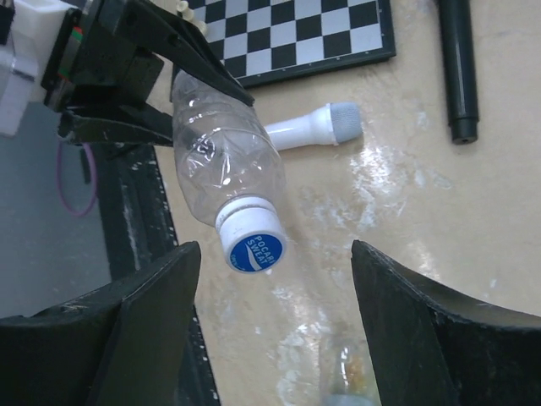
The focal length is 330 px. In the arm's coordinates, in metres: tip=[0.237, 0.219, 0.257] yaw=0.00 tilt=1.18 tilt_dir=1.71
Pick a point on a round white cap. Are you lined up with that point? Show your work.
Round white cap: pixel (248, 227)
Where the gripper would land if lowered vertically: (274, 248)
Gap right in the image ≈ -0.008 m
Gap up in the image ≈ 0.008 m
Image right, in the arm's axes = (cos(yaw), sin(yaw)) = (cos(0.00), sin(0.00)) = (1.000, 0.000)
Image up, in the arm's axes = (-sin(yaw), cos(yaw)) = (0.000, 1.000)
Move = gap right × image right + gap up × image up = -0.008 × (1.000, 0.000) + 0.008 × (0.000, 1.000) = (-0.008, 0.008) m
Target = tip + move = (0.237, 0.219) + (-0.008, 0.008) = (0.229, 0.227) m
Distance to move = √((-0.008)² + 0.008²) = 0.011 m
Lined up (within 0.02 m)? 0.011 < 0.02, so yes
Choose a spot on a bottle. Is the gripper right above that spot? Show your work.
Bottle: pixel (230, 168)
Where the gripper would land if lowered vertically: (274, 248)
Gap right in the image ≈ -0.024 m
Gap up in the image ≈ 0.042 m
Image right, in the arm's axes = (cos(yaw), sin(yaw)) = (cos(0.00), sin(0.00)) = (1.000, 0.000)
Image up, in the arm's axes = (-sin(yaw), cos(yaw)) = (0.000, 1.000)
Move = gap right × image right + gap up × image up = -0.024 × (1.000, 0.000) + 0.042 × (0.000, 1.000) = (-0.024, 0.042) m
Target = tip + move = (0.237, 0.219) + (-0.024, 0.042) = (0.213, 0.261) m
Distance to move = √((-0.024)² + 0.042²) = 0.048 m
Lined up (within 0.02 m)? 0.048 ≥ 0.02, so no
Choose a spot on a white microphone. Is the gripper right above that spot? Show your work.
White microphone: pixel (333, 124)
Where the gripper would land if lowered vertically: (274, 248)
Gap right in the image ≈ 0.003 m
Gap up in the image ≈ 0.167 m
Image right, in the arm's axes = (cos(yaw), sin(yaw)) = (cos(0.00), sin(0.00)) = (1.000, 0.000)
Image up, in the arm's axes = (-sin(yaw), cos(yaw)) = (0.000, 1.000)
Move = gap right × image right + gap up × image up = 0.003 × (1.000, 0.000) + 0.167 × (0.000, 1.000) = (0.003, 0.167) m
Target = tip + move = (0.237, 0.219) + (0.003, 0.167) = (0.240, 0.386) m
Distance to move = √(0.003² + 0.167²) = 0.167 m
Lined up (within 0.02 m)? 0.167 ≥ 0.02, so no
